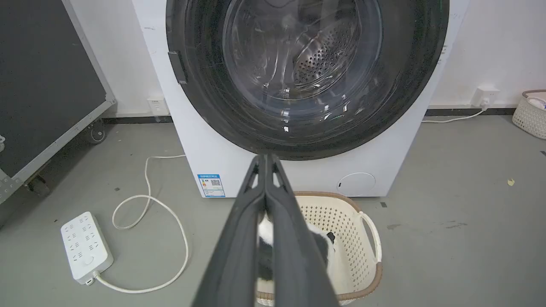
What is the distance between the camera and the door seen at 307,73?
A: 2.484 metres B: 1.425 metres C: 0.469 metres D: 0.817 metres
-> C
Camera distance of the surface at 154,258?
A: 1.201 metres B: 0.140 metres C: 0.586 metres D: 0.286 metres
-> C
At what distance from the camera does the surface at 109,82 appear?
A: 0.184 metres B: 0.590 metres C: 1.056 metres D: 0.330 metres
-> C
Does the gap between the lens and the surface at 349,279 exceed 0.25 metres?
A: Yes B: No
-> A
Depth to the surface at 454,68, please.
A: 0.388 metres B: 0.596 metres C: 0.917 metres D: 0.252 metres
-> C
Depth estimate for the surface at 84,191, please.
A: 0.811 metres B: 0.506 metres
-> A
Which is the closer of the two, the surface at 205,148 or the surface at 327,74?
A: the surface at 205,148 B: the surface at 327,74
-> B
